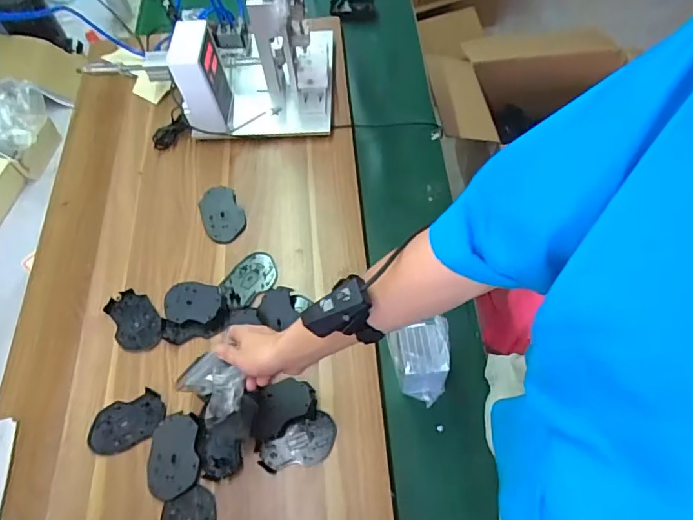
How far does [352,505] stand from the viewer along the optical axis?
695 mm

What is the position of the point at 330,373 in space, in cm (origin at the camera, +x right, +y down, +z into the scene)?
(-2.5, 17.2, 75.5)

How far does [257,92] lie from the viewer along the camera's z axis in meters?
1.064

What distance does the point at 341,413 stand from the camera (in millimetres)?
746

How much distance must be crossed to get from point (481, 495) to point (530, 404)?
12.14 inches

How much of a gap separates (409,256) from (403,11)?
950 millimetres

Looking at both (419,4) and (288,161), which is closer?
(288,161)

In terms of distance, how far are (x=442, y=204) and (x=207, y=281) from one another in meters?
0.462

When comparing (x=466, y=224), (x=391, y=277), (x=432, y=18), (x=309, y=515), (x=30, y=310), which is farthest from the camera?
(x=432, y=18)

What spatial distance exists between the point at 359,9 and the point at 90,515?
119.1 cm

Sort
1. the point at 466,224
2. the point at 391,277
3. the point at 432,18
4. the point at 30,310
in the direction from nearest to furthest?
the point at 466,224, the point at 391,277, the point at 30,310, the point at 432,18

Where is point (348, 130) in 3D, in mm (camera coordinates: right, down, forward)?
(3, -261, 1008)

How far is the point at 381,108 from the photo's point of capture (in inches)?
41.66

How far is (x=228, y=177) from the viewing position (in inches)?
38.28

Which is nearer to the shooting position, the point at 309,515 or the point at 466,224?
the point at 466,224

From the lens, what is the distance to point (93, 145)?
1.019 m

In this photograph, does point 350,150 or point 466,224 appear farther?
point 350,150

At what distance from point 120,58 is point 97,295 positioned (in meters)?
0.614

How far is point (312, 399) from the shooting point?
740 millimetres

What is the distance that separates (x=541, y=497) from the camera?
0.454 metres

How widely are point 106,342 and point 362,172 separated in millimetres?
547

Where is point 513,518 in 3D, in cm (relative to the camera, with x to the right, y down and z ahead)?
(17.0, 26.3, 51.1)

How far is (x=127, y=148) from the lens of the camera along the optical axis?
1.015 m
